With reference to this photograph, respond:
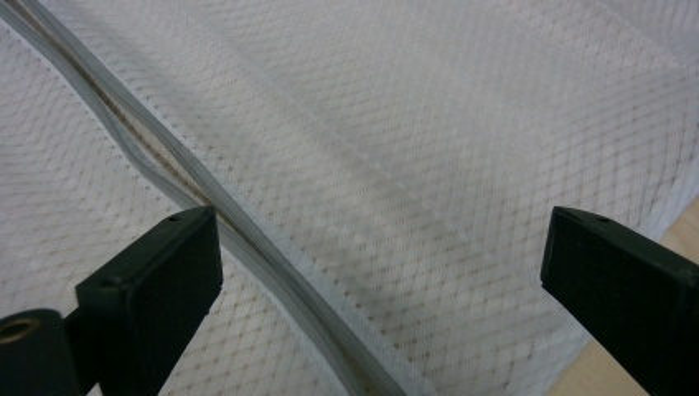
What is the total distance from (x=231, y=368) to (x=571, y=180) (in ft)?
0.572

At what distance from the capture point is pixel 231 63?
18.7 cm

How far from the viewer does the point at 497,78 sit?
0.614ft

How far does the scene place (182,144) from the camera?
0.568 ft

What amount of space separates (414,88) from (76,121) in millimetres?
173

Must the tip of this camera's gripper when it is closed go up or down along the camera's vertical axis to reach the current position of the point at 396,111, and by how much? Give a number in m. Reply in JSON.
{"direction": "up", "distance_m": 0.050}

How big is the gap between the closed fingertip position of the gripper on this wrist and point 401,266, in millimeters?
55

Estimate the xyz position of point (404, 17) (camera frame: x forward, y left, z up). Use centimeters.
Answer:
(19.8, -3.1, 10.0)

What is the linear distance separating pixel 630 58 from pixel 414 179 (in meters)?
0.136

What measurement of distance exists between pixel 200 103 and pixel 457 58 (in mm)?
136

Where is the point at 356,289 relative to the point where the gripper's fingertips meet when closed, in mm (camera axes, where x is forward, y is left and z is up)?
(44, 5, -34)

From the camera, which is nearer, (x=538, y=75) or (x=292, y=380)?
(x=292, y=380)

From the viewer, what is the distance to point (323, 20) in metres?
0.196

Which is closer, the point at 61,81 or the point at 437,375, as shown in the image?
the point at 437,375

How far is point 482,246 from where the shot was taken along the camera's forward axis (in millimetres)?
160

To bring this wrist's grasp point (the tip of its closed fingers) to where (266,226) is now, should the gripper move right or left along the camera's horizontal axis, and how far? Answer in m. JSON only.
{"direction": "left", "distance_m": 0.046}

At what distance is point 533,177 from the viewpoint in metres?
0.170

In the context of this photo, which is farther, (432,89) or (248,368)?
(432,89)

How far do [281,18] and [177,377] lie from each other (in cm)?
18.1

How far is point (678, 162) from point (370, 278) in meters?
0.157

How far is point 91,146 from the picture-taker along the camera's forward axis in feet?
0.577

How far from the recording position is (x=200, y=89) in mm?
182

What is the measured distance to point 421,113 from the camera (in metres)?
0.182

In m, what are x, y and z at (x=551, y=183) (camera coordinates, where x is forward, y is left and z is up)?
(0.168, -0.096, 0.006)

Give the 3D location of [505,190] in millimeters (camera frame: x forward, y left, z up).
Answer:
(168, -73, 3)
